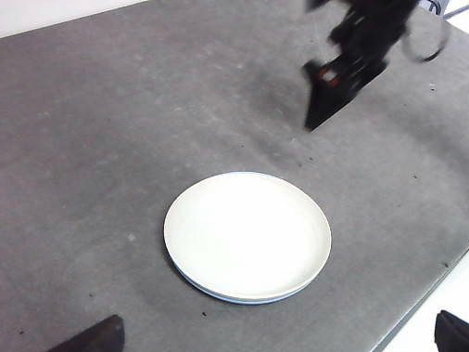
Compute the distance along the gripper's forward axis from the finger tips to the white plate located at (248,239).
0.387 meters
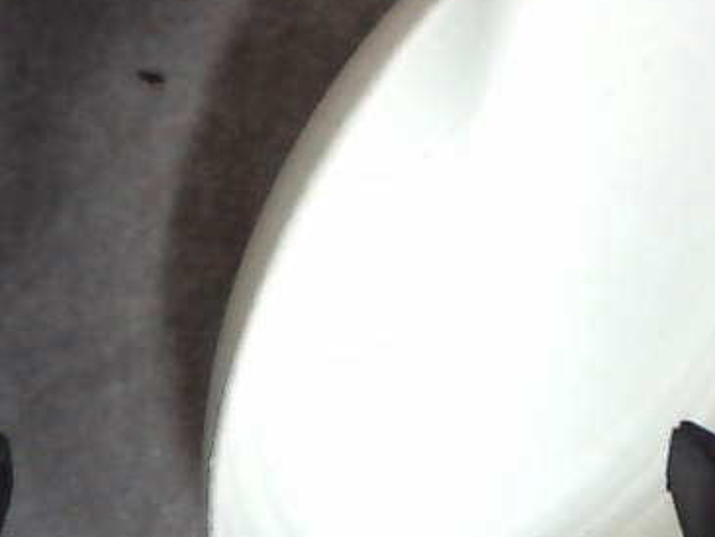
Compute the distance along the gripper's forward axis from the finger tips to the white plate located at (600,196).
0.085 meters
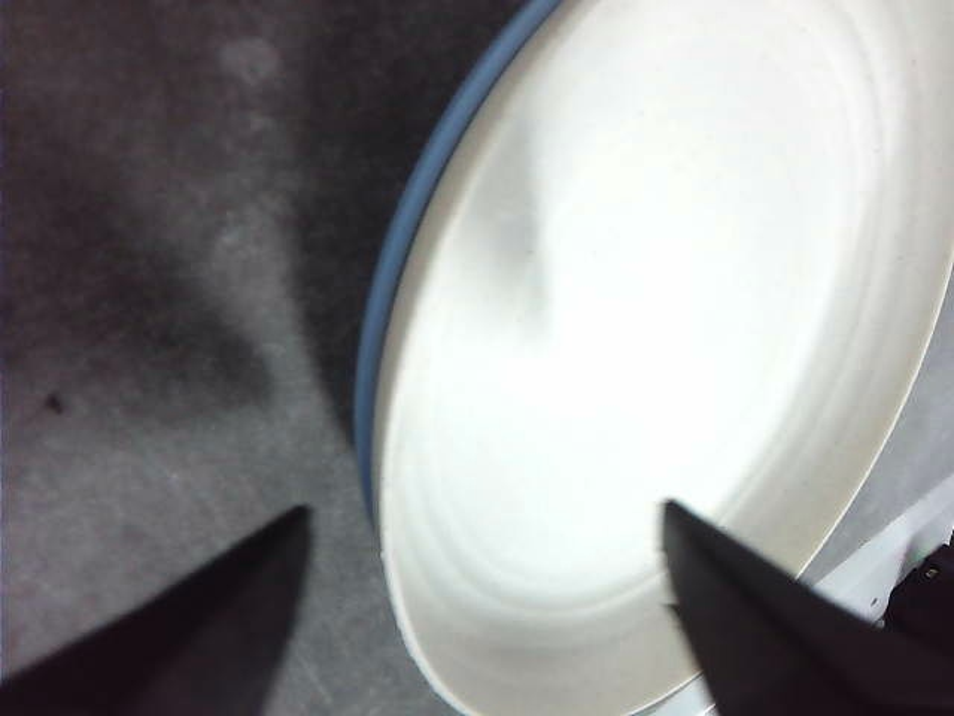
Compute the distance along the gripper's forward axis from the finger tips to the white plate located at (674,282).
0.071 meters
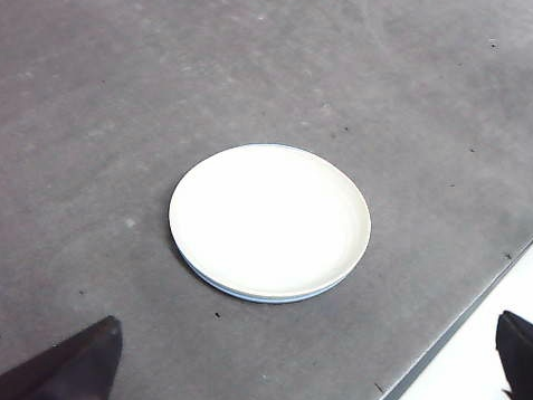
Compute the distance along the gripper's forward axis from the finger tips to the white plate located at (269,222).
0.389 meters
